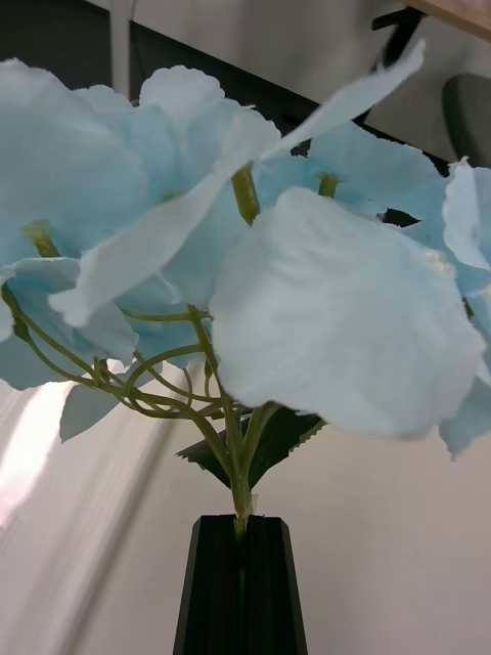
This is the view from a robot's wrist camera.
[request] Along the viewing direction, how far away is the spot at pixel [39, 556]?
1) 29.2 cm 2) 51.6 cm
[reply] 1
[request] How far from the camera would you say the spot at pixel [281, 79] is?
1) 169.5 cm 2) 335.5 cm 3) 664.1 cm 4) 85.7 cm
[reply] 1
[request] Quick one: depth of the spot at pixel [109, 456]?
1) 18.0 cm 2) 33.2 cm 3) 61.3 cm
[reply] 2
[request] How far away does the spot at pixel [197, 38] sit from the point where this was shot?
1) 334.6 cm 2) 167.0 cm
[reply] 2
